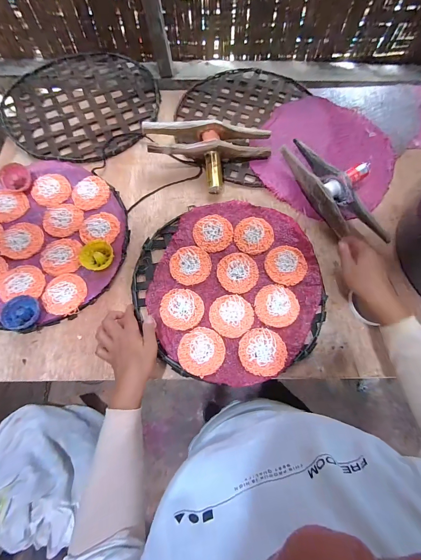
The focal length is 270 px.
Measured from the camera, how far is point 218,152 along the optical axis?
576 mm

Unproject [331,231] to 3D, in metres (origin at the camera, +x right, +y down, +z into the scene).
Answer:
(0.256, -0.102, 0.564)

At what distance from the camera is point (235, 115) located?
0.685m

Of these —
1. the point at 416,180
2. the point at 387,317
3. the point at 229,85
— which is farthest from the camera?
the point at 229,85

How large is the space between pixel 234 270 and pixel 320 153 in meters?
0.361

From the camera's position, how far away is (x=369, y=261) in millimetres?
422

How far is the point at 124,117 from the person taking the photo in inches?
26.58

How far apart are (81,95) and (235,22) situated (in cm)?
47.2

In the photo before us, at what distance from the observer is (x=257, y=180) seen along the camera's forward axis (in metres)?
0.595

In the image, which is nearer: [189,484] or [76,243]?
[189,484]

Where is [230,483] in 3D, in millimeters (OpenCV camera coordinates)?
(20, 208, 273)

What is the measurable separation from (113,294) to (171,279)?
116mm

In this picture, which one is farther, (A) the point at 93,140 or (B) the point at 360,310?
(A) the point at 93,140

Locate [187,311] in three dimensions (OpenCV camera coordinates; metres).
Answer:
(-0.042, 0.058, 0.485)

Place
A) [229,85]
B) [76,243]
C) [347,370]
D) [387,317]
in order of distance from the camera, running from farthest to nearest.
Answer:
[229,85]
[76,243]
[347,370]
[387,317]

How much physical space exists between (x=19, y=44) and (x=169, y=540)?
118.7 cm

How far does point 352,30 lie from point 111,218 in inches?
32.69

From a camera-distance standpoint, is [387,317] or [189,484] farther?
[387,317]

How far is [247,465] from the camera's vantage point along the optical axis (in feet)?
0.929

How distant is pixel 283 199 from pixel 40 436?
3.595 ft

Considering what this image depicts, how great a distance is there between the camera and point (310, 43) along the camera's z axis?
76.1cm

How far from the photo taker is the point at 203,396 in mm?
1300

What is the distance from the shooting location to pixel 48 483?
2.924 feet
